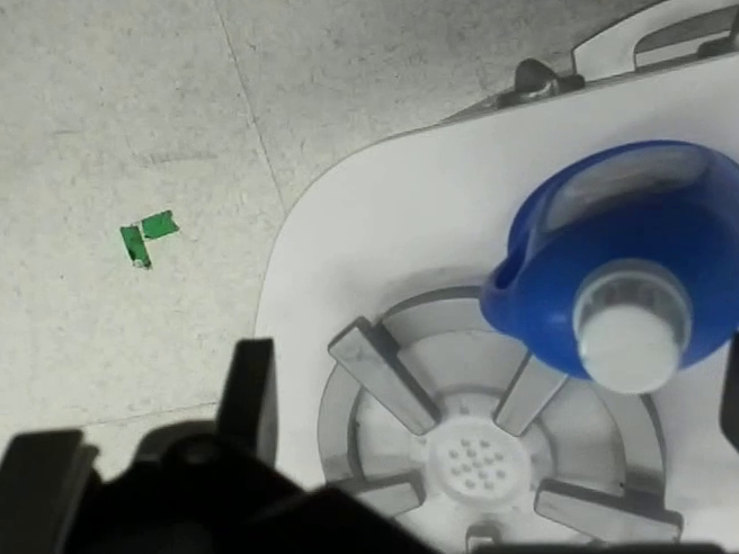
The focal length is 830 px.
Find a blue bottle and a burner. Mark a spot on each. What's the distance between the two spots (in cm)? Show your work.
Blue bottle: pixel (619, 287), depth ≈ 16.9 cm
Burner: pixel (478, 445), depth ≈ 30.5 cm
Offset in the image plane ≈ 6.0 cm
Depth offset = 30.5 - 16.9 = 13.6 cm
Distance = √(offset in the image plane² + depth offset²) = √(6.0² + 13.6²) = 14.9 cm
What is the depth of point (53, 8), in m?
0.844
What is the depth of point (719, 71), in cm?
25.4
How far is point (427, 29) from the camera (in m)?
0.721
